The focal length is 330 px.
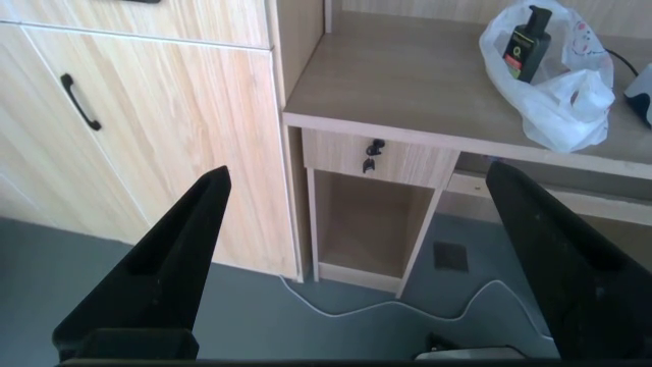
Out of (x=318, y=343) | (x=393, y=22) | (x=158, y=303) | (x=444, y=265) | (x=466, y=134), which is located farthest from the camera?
(x=444, y=265)

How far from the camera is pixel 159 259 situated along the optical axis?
0.091m

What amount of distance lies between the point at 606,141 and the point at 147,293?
0.660 meters

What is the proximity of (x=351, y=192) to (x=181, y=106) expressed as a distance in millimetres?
634

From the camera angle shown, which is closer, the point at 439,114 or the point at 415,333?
the point at 439,114

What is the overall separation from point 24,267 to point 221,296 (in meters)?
0.581

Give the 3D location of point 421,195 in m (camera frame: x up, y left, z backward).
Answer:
(-0.017, -0.221, -0.781)

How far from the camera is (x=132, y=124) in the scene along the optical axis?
635 millimetres

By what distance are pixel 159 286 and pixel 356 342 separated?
93.8cm

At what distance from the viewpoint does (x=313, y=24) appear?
2.073 feet

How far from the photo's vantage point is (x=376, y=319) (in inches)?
37.83

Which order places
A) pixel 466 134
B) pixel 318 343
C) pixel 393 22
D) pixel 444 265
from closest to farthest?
pixel 466 134
pixel 393 22
pixel 318 343
pixel 444 265

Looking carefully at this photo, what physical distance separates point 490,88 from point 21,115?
90.7 cm

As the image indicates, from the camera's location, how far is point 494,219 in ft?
3.782

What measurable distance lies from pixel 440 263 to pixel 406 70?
661 millimetres

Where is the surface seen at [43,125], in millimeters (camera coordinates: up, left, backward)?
(126, 575, -689)

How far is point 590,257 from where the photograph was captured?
8.8 cm

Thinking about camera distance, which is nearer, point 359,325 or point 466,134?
point 466,134

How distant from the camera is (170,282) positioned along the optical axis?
85 mm

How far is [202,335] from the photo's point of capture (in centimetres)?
91.5

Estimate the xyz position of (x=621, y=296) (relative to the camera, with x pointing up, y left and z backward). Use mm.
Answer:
(-24, -65, -74)

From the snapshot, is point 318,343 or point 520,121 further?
point 318,343

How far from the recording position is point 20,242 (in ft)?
3.392
